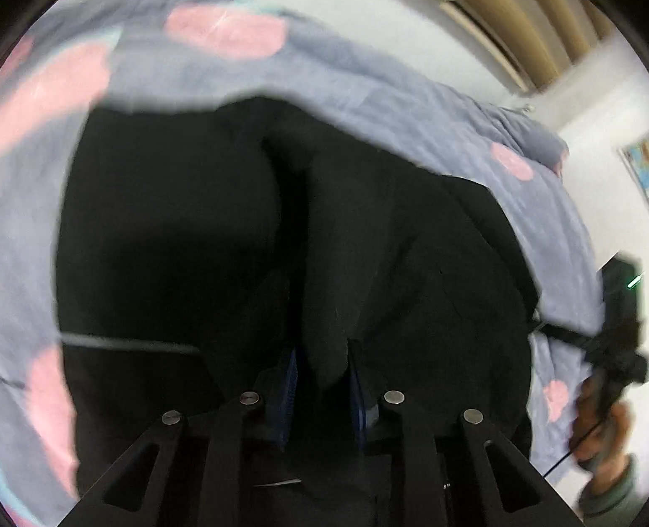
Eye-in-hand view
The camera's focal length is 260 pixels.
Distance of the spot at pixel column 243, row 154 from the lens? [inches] ~6.3 inches.
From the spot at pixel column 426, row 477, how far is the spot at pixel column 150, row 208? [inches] ~6.7 inches.
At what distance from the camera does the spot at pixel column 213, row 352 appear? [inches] ~4.8 inches.
